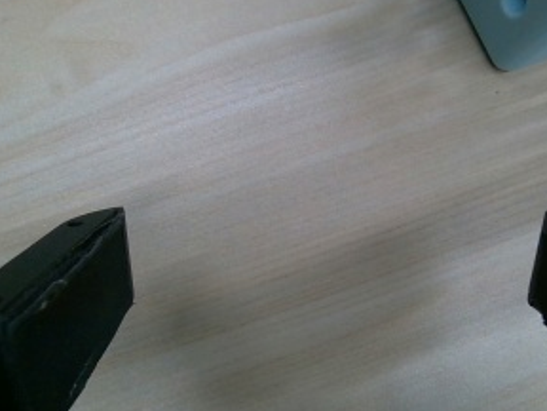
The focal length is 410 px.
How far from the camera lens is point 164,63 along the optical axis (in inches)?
5.04

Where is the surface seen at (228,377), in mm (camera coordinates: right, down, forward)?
(-12, 47, 114)

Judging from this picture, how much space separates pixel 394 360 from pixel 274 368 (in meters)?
0.03

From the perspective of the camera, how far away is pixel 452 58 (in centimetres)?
13.0

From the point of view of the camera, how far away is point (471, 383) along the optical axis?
0.11m

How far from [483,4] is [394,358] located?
108 mm

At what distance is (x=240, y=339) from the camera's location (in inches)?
4.55

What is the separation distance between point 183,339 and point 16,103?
86 mm

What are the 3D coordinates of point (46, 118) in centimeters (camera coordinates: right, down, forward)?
(-6.7, -2.6, 12.5)

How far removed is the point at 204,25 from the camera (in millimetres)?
130

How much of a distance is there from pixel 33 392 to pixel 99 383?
56mm

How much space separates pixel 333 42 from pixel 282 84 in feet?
0.07

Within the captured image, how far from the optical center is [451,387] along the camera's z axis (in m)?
0.11

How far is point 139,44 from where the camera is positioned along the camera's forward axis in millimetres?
129

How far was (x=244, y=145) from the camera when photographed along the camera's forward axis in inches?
4.90

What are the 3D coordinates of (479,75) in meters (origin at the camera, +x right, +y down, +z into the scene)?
(0.067, -0.042, 0.129)

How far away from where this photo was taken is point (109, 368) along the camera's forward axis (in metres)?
0.11

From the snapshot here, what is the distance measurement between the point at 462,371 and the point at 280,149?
8.3 cm
